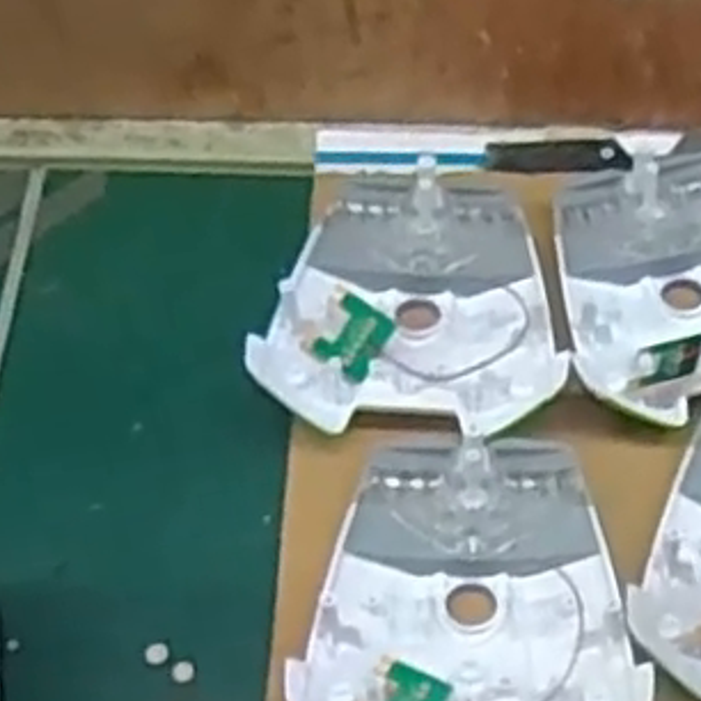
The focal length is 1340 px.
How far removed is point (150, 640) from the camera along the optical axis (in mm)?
424

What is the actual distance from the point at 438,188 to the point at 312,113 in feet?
0.24

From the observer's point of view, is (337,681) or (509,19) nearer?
(337,681)

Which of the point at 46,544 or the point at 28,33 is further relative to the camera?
the point at 28,33

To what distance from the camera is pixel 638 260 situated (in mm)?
477

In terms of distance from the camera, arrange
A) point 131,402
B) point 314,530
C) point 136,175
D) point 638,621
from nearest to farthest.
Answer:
point 638,621, point 314,530, point 131,402, point 136,175

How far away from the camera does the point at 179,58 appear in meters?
0.53

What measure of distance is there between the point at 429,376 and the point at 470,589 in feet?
0.25

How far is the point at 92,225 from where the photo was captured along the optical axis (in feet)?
1.72

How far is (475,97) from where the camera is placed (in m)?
0.53

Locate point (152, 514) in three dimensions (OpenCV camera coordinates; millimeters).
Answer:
(-65, 55, 451)

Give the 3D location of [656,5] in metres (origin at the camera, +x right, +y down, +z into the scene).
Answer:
(0.109, -0.122, 0.489)

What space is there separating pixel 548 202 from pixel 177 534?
0.18 m

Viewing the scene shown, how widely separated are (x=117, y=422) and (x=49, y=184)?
11.1cm

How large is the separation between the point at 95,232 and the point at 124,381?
2.65 inches

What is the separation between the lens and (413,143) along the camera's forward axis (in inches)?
21.34

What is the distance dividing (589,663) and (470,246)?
0.17 metres

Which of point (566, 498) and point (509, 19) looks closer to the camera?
point (566, 498)

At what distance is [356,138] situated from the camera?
21.49 inches

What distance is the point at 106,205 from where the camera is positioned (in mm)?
529

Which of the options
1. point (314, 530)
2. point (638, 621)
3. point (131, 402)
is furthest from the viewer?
point (131, 402)

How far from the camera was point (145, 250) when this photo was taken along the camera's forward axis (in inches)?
20.32

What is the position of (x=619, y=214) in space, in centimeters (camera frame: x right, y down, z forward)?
(9.7, -4.9, 48.6)
